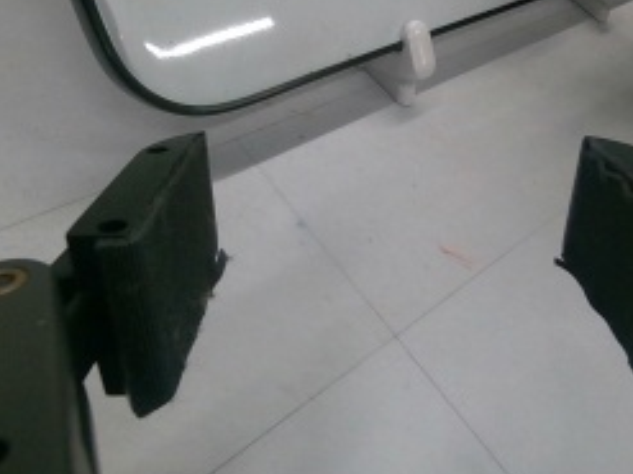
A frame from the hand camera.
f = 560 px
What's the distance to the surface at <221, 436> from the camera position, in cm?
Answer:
Approx. 15.1 cm.
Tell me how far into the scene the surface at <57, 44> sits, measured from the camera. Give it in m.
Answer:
Approx. 0.213 m.
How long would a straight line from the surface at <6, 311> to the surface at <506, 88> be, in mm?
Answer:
Approx. 244 mm.
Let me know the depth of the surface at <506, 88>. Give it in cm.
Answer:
Approx. 26.2 cm.
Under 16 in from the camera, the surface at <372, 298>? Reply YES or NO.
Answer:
YES.
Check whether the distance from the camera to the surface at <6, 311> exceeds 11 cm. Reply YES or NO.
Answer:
NO.
